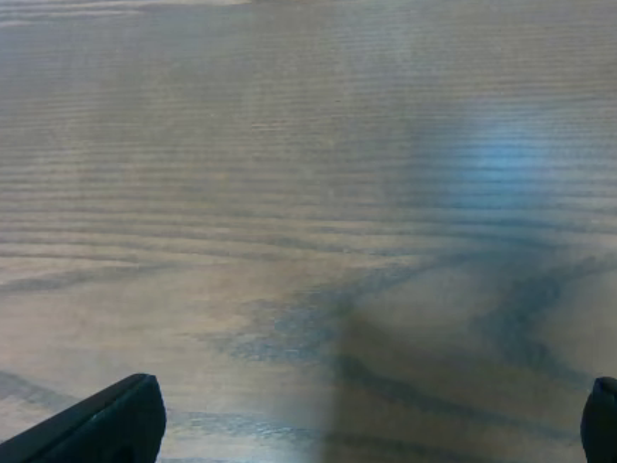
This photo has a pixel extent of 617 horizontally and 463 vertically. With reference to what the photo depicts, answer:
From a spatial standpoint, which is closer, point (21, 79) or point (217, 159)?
point (217, 159)

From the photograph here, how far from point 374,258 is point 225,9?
19.9 centimetres

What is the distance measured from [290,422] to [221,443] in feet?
0.10

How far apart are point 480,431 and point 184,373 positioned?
0.13 metres

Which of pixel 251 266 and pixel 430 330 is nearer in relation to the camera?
pixel 430 330

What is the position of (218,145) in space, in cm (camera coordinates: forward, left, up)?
(25.8, 4.7, 4.7)

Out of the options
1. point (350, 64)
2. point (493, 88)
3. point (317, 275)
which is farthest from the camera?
point (350, 64)

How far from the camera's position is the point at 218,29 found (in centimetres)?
29.8

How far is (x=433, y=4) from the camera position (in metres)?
0.27

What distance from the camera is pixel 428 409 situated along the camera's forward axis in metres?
0.18

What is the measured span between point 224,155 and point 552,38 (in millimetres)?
191

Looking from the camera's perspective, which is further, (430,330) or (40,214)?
(40,214)

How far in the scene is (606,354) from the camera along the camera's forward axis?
0.17 m

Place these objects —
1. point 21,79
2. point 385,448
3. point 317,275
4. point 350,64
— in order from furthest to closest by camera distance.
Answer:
point 21,79 → point 350,64 → point 317,275 → point 385,448

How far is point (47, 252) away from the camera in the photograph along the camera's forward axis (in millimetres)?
253

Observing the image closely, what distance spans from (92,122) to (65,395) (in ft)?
0.50

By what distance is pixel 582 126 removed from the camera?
0.21 meters

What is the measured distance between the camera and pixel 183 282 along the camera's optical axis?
0.747 feet

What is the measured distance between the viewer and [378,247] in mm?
212

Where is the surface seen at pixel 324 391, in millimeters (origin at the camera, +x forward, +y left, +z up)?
(191, -7, -66)

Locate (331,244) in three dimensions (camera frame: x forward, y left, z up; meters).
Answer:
(0.218, -0.012, -0.006)

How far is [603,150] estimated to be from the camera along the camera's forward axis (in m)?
0.20
